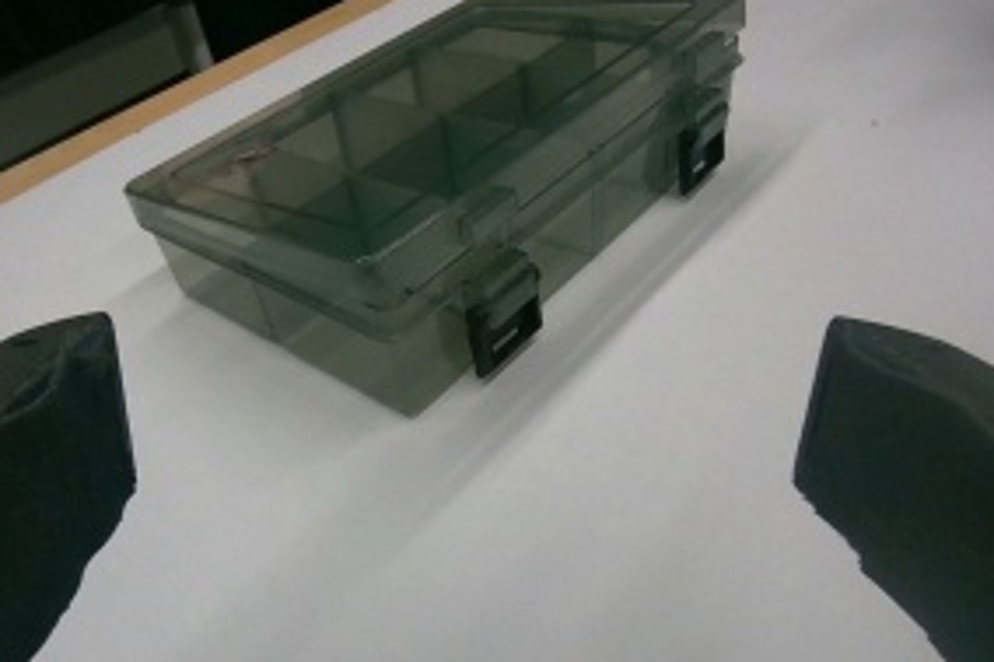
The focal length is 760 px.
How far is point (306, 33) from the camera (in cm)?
57.8
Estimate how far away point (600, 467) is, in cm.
19.8
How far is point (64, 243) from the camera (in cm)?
34.8
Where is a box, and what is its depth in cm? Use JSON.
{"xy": [369, 246], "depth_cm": 19.5}
